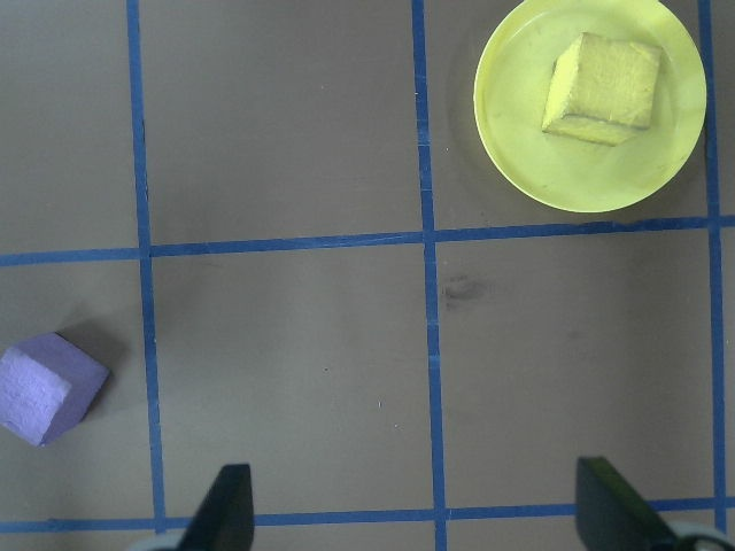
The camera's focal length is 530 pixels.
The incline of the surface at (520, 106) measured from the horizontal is 2 degrees.
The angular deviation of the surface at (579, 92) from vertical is 89 degrees.
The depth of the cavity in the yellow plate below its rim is 0.013 m.
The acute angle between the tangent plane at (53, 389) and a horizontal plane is 3 degrees.
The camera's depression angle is 86 degrees.
